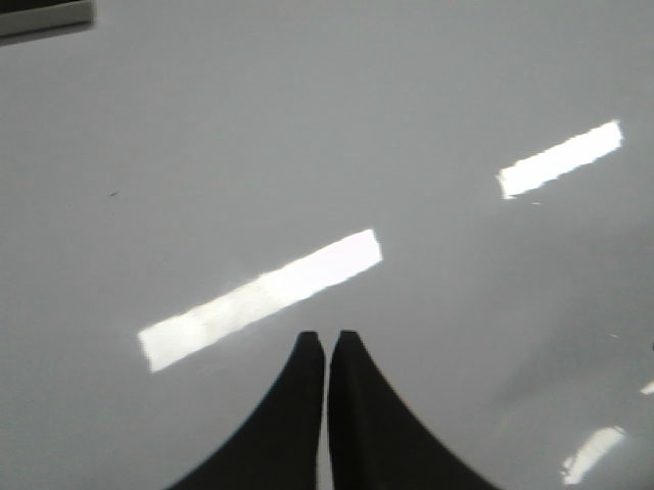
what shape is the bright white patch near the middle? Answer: a long, slanted rectangle
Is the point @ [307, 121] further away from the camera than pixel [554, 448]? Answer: Yes.
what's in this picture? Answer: a blurry, plain grey surface, probably a ceiling, with bright white strips that look like lights and two dark gripper fingers at the bottom.
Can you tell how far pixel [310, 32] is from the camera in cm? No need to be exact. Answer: 48 centimeters.
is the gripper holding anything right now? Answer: no, nothing visible
